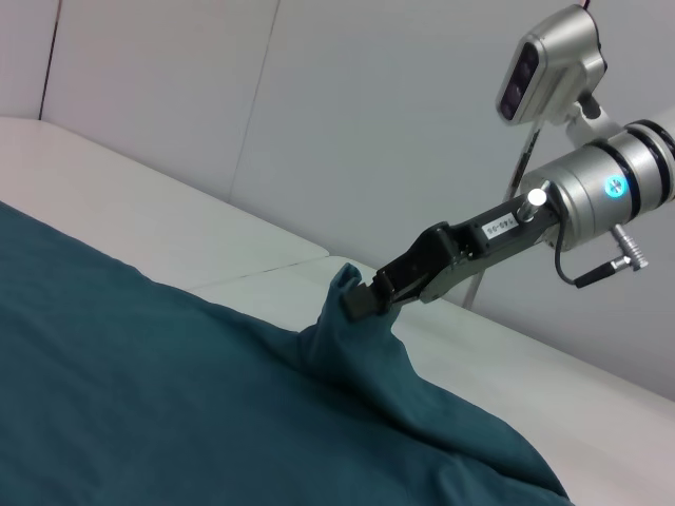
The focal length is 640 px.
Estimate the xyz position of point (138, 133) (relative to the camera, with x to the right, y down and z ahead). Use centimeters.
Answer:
(-30.2, -19.5, 101.6)

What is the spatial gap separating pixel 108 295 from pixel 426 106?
0.48 meters

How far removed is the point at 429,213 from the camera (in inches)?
32.87

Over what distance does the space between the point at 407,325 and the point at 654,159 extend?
0.33 metres

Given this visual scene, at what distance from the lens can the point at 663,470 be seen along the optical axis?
0.54 metres

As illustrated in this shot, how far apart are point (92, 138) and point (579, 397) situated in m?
0.83

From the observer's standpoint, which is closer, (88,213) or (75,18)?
(88,213)

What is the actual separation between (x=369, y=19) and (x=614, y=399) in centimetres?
53.9

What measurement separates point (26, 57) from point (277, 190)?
468mm

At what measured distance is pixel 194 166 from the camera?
0.98 m

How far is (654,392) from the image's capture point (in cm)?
74.9

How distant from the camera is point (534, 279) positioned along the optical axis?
2.599 feet

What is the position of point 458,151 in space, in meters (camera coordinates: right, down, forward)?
(0.160, -0.133, 0.808)

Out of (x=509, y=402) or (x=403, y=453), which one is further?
(x=509, y=402)

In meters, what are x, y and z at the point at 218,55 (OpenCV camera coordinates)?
(-0.161, -0.292, 0.934)

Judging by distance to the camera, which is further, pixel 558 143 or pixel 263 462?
pixel 558 143

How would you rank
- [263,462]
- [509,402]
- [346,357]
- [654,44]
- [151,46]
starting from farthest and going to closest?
[151,46], [654,44], [509,402], [346,357], [263,462]

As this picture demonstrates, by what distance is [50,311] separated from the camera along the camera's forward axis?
1.535 feet

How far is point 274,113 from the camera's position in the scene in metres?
0.91

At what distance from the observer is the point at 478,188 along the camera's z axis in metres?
0.80

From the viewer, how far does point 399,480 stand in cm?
39.6

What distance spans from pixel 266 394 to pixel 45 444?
14.9 centimetres

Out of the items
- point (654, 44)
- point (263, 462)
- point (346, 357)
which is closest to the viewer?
point (263, 462)
